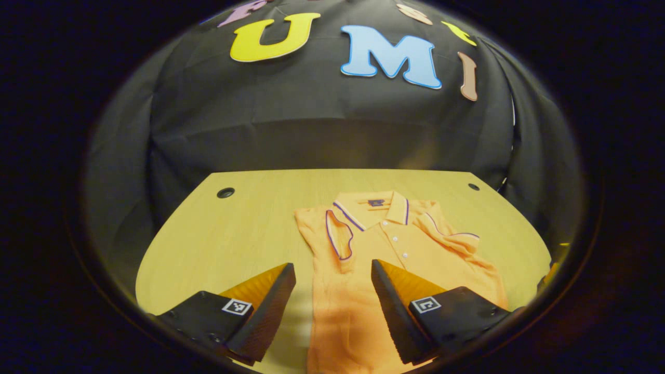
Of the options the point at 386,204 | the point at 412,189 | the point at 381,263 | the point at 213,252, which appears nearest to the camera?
the point at 381,263

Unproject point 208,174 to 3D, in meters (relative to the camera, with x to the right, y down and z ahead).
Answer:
(-0.507, -0.078, 0.538)

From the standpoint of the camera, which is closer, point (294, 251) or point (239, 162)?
point (294, 251)

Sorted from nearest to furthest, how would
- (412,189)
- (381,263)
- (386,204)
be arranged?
(381,263) → (386,204) → (412,189)

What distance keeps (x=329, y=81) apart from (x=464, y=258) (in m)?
0.62

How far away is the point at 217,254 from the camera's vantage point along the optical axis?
0.23m

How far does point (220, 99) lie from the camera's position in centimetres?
38.1

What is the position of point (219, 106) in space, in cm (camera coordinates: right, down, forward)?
(-38.6, -33.1, 39.5)

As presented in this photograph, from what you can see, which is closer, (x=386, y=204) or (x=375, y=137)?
(x=386, y=204)

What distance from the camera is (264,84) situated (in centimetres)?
38.3

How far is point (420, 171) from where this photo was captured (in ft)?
1.92

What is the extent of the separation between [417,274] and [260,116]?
0.61 metres

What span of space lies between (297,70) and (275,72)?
0.231 feet

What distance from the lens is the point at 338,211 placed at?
35.0 cm

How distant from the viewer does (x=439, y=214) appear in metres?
0.33

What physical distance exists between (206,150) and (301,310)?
0.65 metres

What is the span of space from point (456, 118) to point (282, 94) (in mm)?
665

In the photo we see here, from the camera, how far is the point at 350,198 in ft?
1.27

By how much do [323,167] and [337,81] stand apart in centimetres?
33.2

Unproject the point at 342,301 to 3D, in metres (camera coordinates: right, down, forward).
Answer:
(0.013, 0.170, 0.181)

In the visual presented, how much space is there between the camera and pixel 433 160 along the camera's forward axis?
1.927ft

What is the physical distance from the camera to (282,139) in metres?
0.50

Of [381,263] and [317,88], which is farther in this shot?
[317,88]
